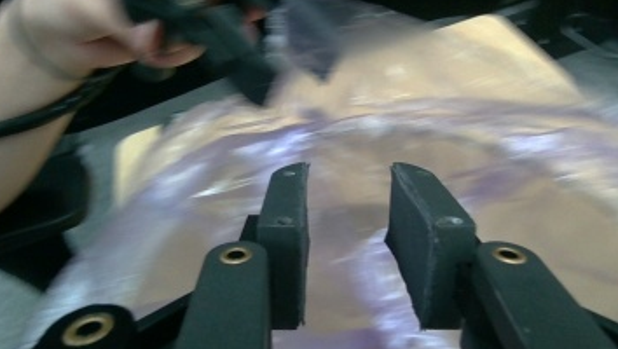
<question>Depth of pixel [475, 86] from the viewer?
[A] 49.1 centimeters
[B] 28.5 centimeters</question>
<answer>[A] 49.1 centimeters</answer>
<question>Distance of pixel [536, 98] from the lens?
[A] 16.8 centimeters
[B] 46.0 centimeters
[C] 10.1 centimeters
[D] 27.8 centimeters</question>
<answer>[B] 46.0 centimeters</answer>
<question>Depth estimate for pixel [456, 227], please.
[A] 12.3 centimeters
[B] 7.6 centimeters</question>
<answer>[B] 7.6 centimeters</answer>
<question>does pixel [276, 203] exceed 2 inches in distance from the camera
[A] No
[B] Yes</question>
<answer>[B] Yes</answer>
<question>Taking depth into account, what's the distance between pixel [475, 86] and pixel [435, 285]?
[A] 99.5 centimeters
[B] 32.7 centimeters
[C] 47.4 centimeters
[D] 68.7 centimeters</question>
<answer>[C] 47.4 centimeters</answer>
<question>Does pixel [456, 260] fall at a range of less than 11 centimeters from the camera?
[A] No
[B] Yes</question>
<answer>[B] Yes</answer>
